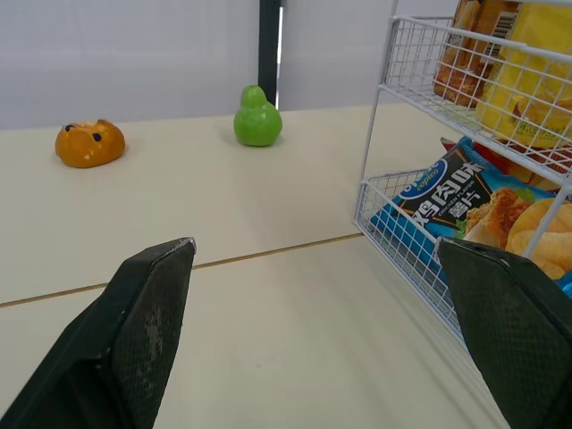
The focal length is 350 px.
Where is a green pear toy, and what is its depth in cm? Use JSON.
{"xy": [256, 118], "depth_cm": 52.1}
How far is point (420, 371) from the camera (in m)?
0.251
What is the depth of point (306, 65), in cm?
77.8
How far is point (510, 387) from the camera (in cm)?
7.1
